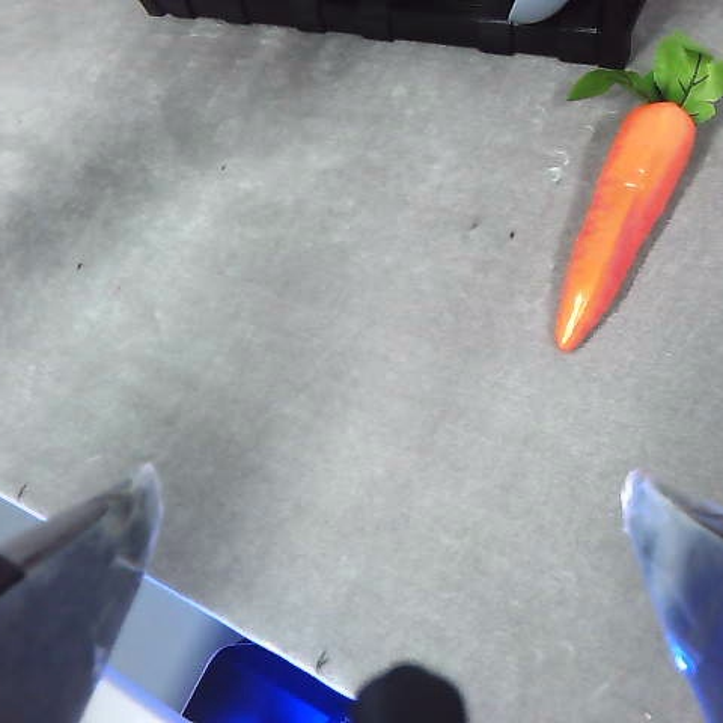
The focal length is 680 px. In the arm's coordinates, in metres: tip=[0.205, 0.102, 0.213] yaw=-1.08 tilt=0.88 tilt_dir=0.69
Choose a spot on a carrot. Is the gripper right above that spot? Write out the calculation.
Carrot: pixel (689, 82)
Going straight down, the gripper lands at: (498, 623)
Gap right in the image ≈ 0.122 m
Gap up in the image ≈ 0.267 m
Image right, in the arm's axes = (cos(yaw), sin(yaw)) = (cos(-1.08), sin(-1.08)) = (0.471, -0.882)
Image up, in the arm's axes = (-sin(yaw), cos(yaw)) = (0.882, 0.471)
Move = gap right · image right + gap up · image up = 0.122 · (0.471, -0.882) + 0.267 · (0.882, 0.471) = (0.293, 0.018) m
New position = tip + move = (0.205, 0.102) + (0.293, 0.018) = (0.498, 0.120) m
Distance to move = √(0.293² + 0.018²) = 0.294 m
Lined up (within 0.02 m)? 0.294 ≥ 0.02, so no
